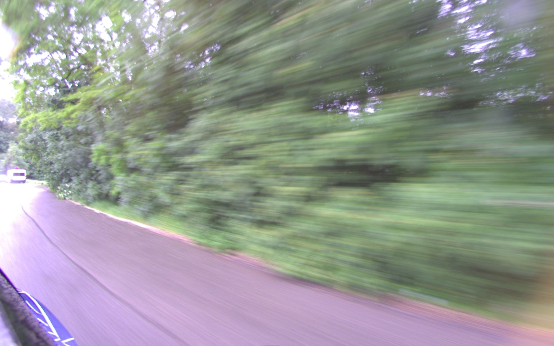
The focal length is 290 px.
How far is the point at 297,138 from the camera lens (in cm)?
385

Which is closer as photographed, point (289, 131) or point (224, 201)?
point (289, 131)

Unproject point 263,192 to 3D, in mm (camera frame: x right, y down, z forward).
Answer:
(-144, 319, 4690)

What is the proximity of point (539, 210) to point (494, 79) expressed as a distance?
4.46 ft

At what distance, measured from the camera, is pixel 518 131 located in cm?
279

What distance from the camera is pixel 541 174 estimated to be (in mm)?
2770

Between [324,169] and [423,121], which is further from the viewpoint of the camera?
[324,169]

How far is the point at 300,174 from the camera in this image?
3.89 m

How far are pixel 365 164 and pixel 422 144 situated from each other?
0.92 meters

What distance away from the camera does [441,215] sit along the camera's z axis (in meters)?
2.71

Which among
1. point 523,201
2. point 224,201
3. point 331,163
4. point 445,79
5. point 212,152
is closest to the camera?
point 523,201

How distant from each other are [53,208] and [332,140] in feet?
51.3

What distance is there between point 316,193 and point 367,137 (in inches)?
42.3

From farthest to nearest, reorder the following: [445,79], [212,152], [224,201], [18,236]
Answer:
[18,236], [224,201], [212,152], [445,79]

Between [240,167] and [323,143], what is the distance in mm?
1689

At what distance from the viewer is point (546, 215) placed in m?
2.59

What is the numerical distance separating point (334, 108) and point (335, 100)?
209 millimetres

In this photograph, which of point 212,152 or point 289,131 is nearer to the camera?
point 289,131

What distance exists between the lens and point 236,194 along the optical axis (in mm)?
4809

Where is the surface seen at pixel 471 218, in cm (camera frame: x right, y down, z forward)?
(179, 41, 260)

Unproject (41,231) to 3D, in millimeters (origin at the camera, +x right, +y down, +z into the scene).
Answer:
(-6585, 1654, 8206)

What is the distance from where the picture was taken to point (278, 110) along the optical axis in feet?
15.8

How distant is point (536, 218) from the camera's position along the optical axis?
267 centimetres
